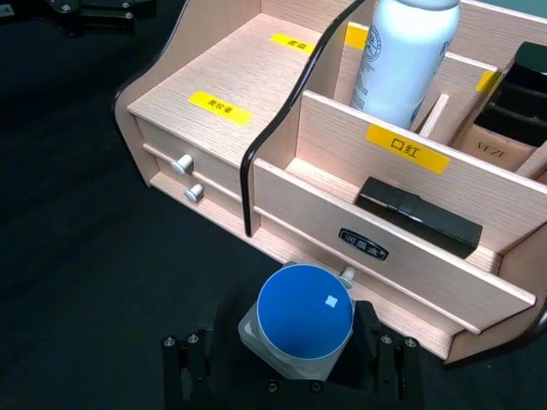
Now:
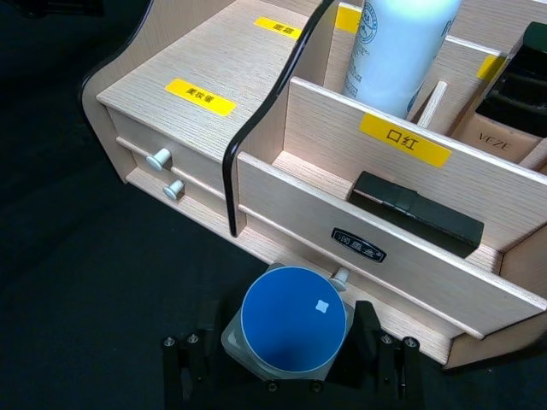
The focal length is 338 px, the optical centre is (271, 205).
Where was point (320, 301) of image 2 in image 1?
[329, 297]
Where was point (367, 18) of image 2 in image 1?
[372, 39]
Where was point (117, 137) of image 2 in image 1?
[143, 144]
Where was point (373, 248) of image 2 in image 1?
[377, 247]
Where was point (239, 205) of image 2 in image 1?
[254, 207]
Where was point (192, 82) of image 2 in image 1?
[213, 94]
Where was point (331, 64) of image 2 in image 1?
[341, 77]
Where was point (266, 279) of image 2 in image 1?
[279, 276]
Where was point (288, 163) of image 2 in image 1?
[300, 169]
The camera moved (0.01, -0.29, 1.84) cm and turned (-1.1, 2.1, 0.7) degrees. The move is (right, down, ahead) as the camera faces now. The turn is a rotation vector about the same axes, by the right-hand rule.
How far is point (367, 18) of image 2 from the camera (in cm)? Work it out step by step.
In image 1: (372, 39)
Lens distortion: small
Without the rotation = (372, 39) rotated by (1.1, -2.1, -0.7) degrees = (357, 31)
Disparity in y = 31 − 18 = 13 px
Pixels from centre = 31 − 205 = -174 px
Depth = (focal length × move down − pixels from centre × move ahead) / disparity = (338 × (-0.29) − (-174) × 1.84) / 13 = (-98.02 − (-320.16)) / 13 = 222.14 / 13 = 17.1 cm
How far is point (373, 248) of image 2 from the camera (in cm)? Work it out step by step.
In image 1: (377, 247)
Lens distortion: small
Without the rotation = (377, 247) rotated by (1.1, -2.1, -0.7) degrees = (364, 239)
Disparity in x = 364 − 373 = -9 px, too small to triangulate
Depth ≈ 17.2 cm
